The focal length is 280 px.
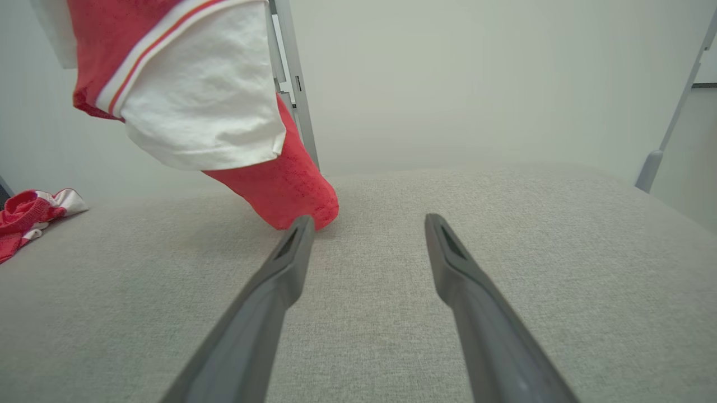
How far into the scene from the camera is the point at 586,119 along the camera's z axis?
0.681 m

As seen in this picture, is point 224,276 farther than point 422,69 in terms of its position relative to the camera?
No

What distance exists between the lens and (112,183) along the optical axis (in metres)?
0.838

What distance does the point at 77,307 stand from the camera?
0.258 meters

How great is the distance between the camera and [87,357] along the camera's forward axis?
8.42 inches

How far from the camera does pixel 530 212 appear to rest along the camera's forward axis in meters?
0.324

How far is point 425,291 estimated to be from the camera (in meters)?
0.237

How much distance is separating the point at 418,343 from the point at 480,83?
2.108 feet

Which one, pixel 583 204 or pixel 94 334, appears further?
pixel 583 204

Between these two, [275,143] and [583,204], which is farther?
[583,204]

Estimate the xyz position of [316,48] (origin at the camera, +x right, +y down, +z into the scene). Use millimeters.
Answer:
(-96, -352, 633)

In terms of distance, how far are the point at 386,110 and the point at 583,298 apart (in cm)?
57.5

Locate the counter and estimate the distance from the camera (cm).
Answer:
[503, 252], 27.1 cm

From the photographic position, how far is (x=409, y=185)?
408 millimetres

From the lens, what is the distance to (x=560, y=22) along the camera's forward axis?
22.90 inches

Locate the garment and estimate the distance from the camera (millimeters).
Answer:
(196, 101), 208 millimeters

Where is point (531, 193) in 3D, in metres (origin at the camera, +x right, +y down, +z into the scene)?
(0.228, -0.009, 0.360)

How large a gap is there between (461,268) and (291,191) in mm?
217

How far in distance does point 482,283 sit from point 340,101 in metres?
0.674
